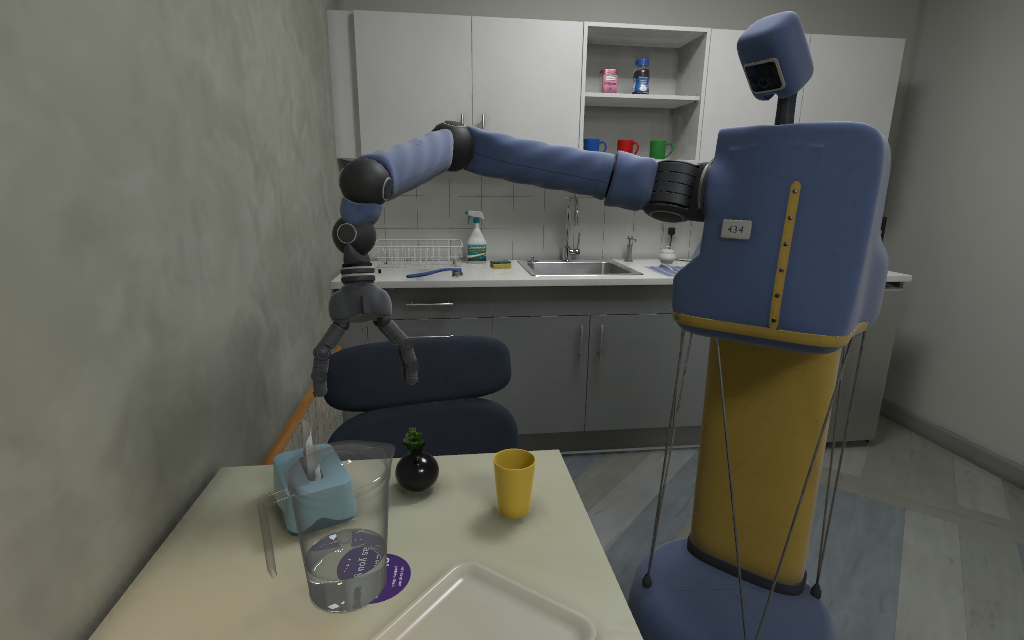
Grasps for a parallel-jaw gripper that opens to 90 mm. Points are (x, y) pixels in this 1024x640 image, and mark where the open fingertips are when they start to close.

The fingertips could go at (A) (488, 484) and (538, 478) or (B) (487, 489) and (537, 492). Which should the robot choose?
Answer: A

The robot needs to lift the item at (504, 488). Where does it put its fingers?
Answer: [[488, 482], [537, 485]]

